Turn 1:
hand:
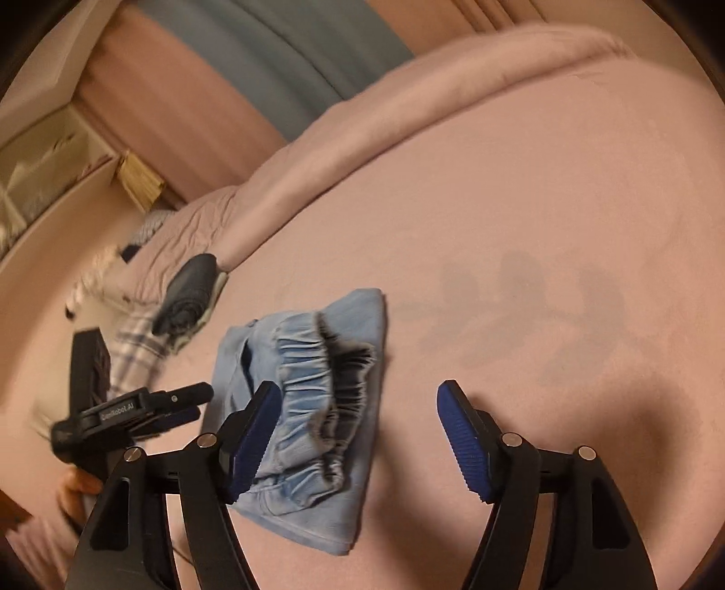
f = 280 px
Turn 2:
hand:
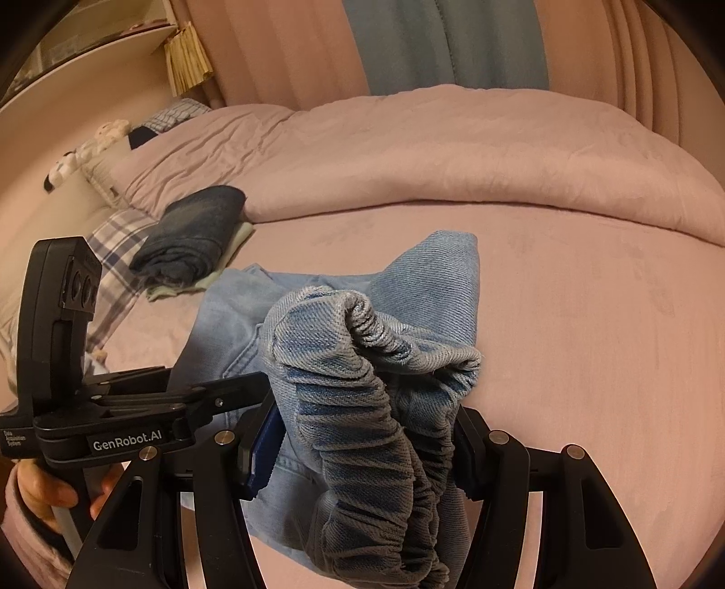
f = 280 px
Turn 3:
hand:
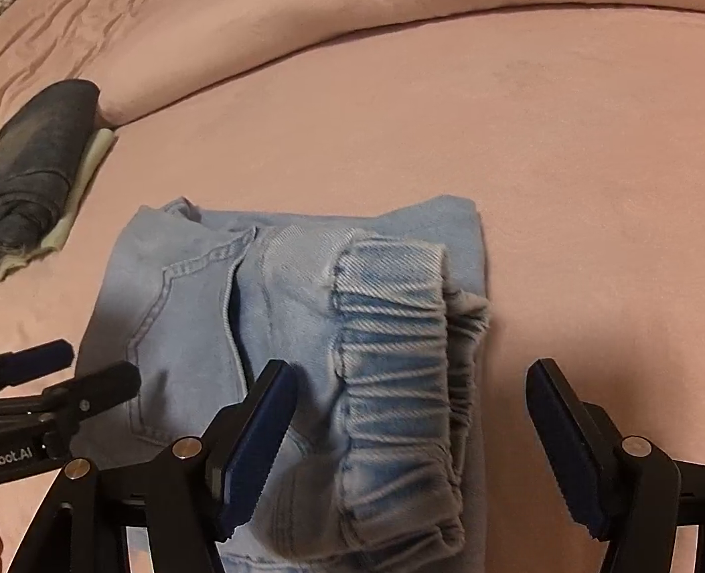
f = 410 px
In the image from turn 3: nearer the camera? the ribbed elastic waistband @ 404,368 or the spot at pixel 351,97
The ribbed elastic waistband @ 404,368.
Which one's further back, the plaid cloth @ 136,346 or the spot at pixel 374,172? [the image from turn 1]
The plaid cloth @ 136,346.
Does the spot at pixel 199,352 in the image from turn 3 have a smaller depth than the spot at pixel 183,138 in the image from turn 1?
Yes.
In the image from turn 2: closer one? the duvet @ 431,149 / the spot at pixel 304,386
The spot at pixel 304,386.
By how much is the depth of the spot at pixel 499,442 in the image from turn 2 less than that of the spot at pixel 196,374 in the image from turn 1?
345 millimetres.
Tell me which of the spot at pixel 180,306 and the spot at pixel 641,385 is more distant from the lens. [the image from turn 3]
The spot at pixel 180,306.
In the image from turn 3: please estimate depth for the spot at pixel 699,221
Approx. 135 millimetres.
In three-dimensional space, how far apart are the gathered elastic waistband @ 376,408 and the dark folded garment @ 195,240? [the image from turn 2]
Approx. 425 millimetres.
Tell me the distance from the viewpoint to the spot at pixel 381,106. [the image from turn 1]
Approx. 399 millimetres.
